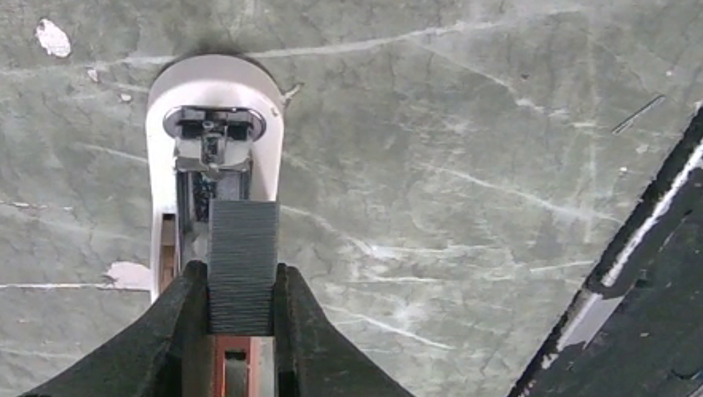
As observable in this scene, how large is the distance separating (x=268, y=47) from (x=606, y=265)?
4.82 inches

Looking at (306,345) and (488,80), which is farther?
(488,80)

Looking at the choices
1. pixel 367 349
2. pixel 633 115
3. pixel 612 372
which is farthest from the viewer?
pixel 612 372

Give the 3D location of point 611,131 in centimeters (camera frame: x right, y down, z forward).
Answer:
(5.7, -1.5, 15.9)

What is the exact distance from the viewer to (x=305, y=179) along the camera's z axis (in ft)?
0.528

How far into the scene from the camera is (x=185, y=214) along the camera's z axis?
14.4 cm

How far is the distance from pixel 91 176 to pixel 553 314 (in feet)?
0.477

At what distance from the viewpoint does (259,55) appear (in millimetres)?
132

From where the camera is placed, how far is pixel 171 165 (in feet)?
0.457

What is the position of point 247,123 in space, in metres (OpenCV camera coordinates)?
(-0.020, -0.015, 0.133)

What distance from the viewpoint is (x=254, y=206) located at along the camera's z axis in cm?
12.6

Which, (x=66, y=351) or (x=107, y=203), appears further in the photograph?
(x=66, y=351)

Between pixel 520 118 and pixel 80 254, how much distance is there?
113mm

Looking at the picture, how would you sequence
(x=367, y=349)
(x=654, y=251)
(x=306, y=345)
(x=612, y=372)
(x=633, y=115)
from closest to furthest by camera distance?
(x=306, y=345)
(x=633, y=115)
(x=654, y=251)
(x=367, y=349)
(x=612, y=372)

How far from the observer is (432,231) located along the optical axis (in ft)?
0.595

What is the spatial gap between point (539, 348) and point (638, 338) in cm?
3.1

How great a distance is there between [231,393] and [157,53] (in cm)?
7.3

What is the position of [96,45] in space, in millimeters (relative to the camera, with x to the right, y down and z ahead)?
(-48, -29, 125)

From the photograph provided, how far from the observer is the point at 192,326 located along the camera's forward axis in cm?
10.5

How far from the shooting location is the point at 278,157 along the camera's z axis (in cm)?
14.1

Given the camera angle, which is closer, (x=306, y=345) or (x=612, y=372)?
(x=306, y=345)

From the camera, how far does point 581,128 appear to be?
0.157m

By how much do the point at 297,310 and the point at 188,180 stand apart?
0.042 meters
